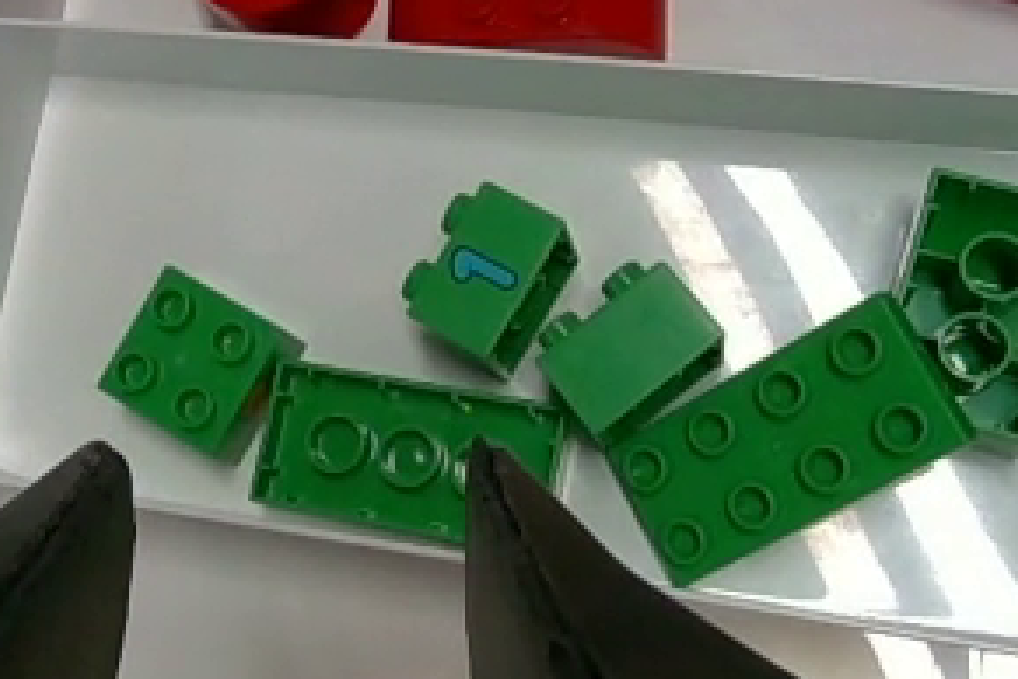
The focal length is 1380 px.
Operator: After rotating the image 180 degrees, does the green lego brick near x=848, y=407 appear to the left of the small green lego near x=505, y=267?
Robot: yes
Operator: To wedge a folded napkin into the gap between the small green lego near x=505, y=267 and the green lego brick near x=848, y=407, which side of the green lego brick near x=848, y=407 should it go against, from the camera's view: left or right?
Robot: left
